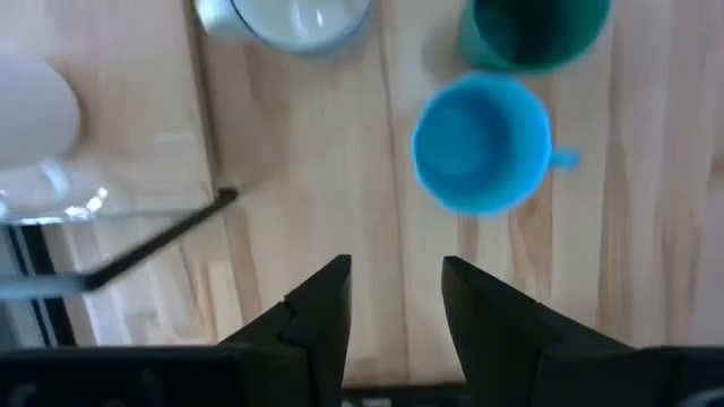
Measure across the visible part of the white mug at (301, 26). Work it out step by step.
True size ≈ 9.6 cm
Edge pixels: (204, 26), (360, 26)
Size in pixels = 360 - 204 = 156 px
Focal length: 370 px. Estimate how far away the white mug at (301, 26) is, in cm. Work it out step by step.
Depth = focal length · true size / size in pixels = 370 · 9.6 / 156 = 22.8 cm
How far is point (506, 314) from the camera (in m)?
0.069
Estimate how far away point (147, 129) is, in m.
0.287
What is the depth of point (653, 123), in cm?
31.2
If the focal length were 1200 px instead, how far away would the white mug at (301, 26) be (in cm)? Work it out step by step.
Depth = focal length · true size / size in pixels = 1200 · 9.6 / 156 = 73.8 cm
